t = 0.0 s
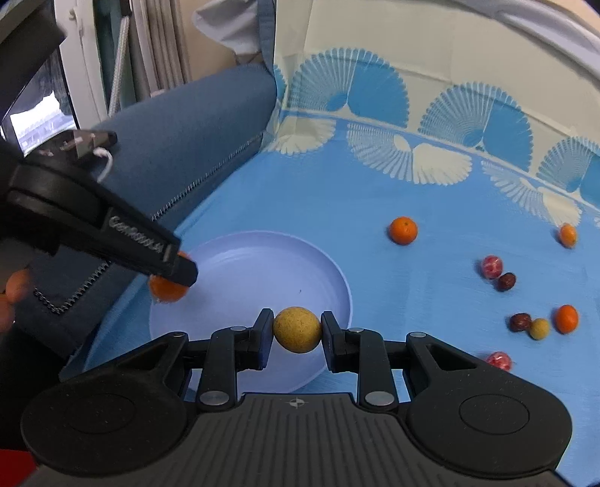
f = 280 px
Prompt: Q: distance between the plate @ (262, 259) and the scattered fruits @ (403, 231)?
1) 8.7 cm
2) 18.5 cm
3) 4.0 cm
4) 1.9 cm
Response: 2) 18.5 cm

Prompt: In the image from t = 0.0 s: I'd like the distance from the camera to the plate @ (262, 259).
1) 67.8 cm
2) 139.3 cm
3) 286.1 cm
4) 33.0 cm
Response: 4) 33.0 cm

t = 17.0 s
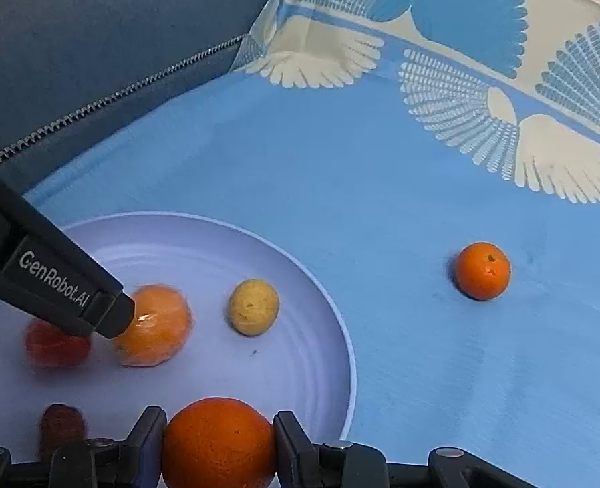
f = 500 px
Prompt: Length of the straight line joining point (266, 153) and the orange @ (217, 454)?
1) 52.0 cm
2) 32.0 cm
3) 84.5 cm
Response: 2) 32.0 cm

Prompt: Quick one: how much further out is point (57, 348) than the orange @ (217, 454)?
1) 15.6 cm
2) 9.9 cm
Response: 2) 9.9 cm

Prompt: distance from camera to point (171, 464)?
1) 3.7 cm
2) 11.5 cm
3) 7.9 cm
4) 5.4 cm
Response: 2) 11.5 cm

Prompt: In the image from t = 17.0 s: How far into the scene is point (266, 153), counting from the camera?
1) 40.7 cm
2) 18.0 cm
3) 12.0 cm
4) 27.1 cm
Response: 1) 40.7 cm

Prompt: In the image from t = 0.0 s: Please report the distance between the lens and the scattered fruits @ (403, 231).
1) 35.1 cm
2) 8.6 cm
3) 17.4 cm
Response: 1) 35.1 cm

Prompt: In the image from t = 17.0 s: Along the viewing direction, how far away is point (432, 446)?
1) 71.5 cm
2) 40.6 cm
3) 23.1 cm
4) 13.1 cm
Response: 3) 23.1 cm

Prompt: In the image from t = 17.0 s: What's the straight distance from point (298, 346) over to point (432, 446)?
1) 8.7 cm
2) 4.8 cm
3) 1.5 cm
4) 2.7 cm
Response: 1) 8.7 cm

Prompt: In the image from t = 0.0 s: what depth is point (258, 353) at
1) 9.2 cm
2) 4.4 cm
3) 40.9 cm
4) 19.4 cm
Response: 1) 9.2 cm

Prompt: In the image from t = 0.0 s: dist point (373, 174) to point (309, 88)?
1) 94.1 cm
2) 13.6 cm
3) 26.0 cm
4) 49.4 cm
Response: 3) 26.0 cm

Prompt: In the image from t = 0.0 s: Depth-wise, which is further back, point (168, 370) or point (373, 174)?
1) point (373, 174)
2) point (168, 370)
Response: 1) point (373, 174)

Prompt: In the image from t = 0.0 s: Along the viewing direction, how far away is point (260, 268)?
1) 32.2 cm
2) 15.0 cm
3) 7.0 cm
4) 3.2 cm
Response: 1) 32.2 cm

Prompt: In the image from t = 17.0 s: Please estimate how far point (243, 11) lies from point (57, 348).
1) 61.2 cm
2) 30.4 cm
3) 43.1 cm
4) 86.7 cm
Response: 3) 43.1 cm

